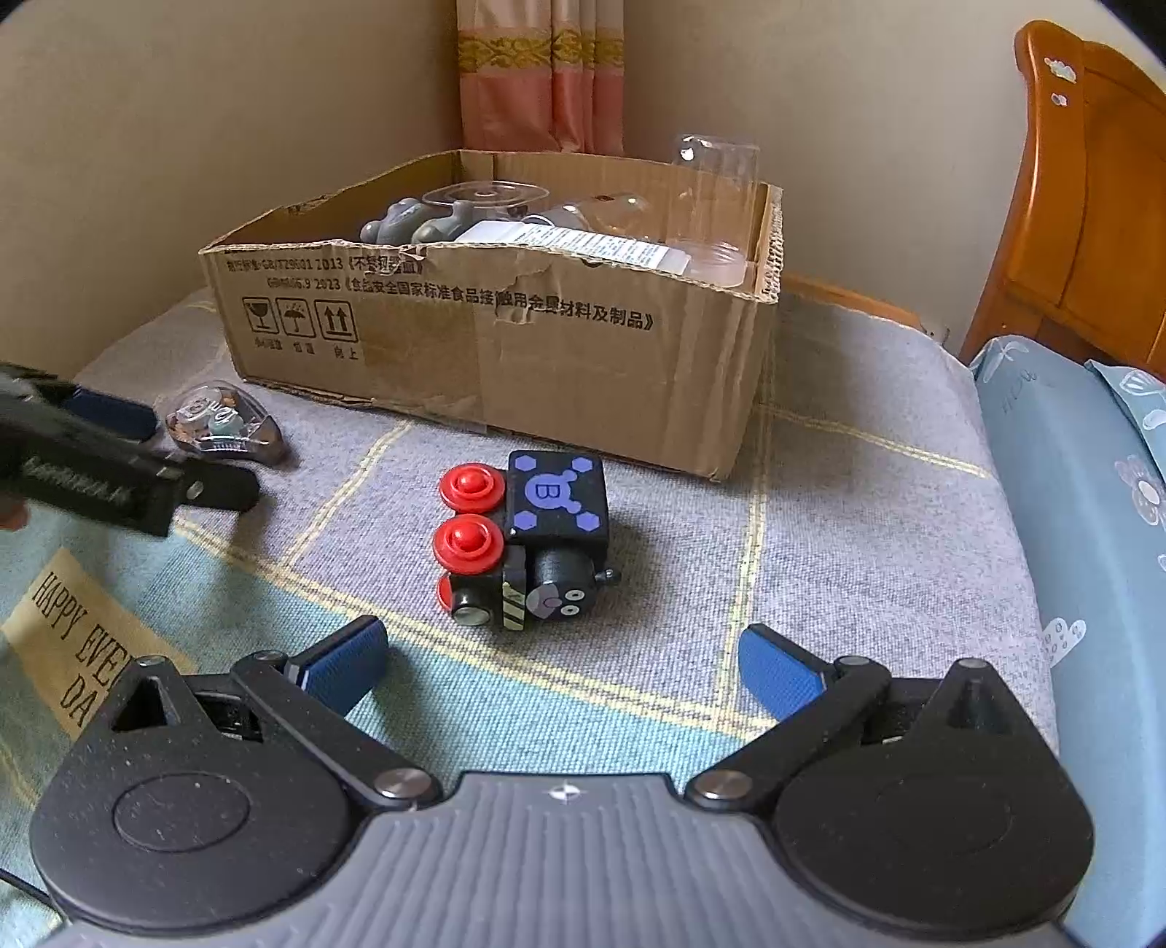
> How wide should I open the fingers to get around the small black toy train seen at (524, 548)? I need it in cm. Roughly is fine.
5 cm
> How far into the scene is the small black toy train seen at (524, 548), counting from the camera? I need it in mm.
146 mm
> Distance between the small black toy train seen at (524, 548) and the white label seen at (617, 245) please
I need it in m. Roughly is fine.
0.11 m
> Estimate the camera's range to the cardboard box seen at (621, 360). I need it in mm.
172 mm
